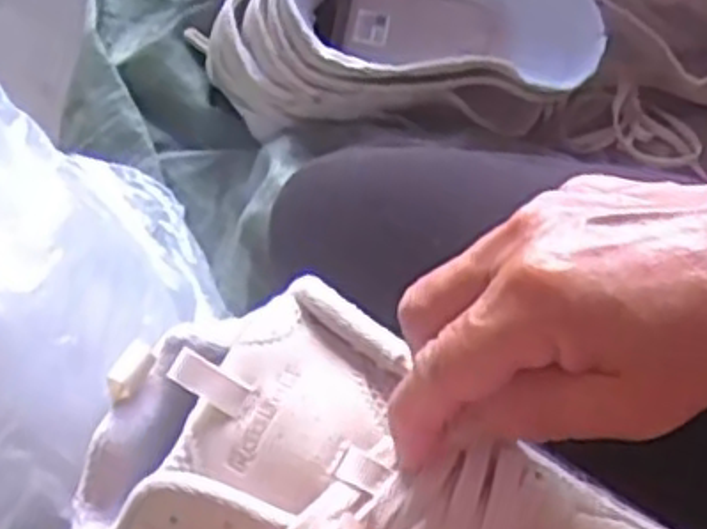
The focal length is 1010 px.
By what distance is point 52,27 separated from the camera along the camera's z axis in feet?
3.03

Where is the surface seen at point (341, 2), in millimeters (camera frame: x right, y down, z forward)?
(-10, -216, 830)

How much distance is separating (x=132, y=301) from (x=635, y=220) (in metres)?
0.40

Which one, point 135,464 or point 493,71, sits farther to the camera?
point 493,71

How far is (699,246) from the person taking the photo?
0.26m

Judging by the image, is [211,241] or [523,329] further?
[211,241]

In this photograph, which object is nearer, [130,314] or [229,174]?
[130,314]

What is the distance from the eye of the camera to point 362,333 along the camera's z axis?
32.4cm

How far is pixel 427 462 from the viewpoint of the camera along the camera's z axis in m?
0.30

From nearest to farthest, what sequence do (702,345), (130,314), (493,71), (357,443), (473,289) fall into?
(702,345)
(473,289)
(357,443)
(130,314)
(493,71)

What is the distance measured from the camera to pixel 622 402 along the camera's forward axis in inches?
10.43

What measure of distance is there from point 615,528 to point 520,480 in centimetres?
3.3

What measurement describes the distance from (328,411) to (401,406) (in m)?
0.04

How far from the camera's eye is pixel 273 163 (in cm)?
73.1

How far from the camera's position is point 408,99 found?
28.51 inches

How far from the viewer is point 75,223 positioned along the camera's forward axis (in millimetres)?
569

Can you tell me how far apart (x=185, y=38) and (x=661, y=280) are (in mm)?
646

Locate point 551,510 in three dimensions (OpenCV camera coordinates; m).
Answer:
(0.060, 0.075, 0.306)

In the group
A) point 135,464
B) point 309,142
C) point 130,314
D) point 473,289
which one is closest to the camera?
point 473,289

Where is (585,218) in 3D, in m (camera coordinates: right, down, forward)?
(0.063, -0.012, 0.269)

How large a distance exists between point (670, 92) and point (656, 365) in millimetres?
570

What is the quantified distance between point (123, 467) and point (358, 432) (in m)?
0.09

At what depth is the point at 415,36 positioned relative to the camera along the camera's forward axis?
0.78m
